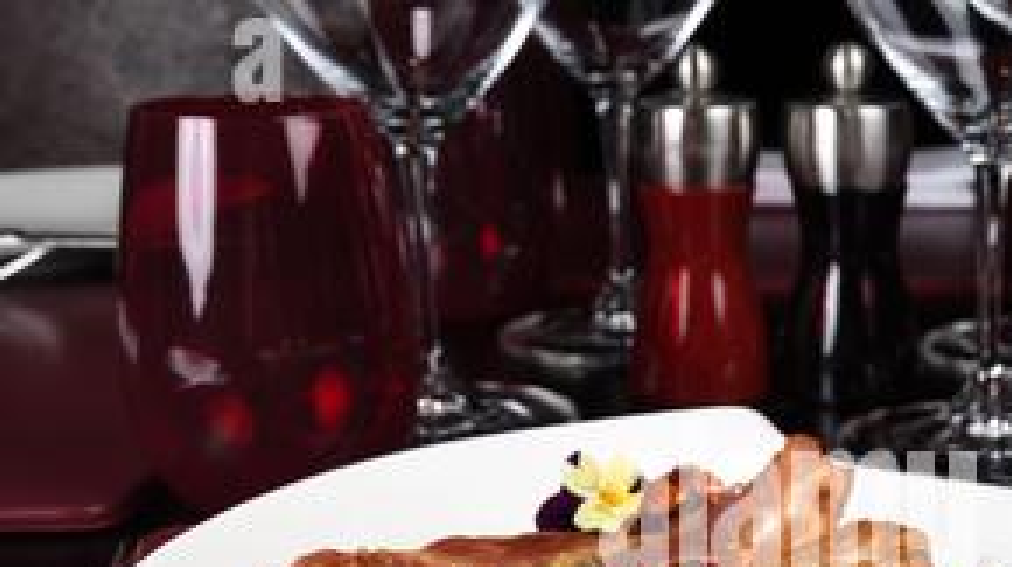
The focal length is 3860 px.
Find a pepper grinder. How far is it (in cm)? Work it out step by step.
Position in the image: (849, 243)
Edge pixels: (842, 411), (852, 43)
Span in pixels = √((852 − 842)² + (411 − 43)²) = 368 px
Actual span ≈ 11.7 cm
Distance = focal length × actual span ÷ span in pixels = 3860 × 11.7 ÷ 368 = 122.7 cm
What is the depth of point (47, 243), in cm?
130.3
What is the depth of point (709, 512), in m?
0.926
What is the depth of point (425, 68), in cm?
116.5
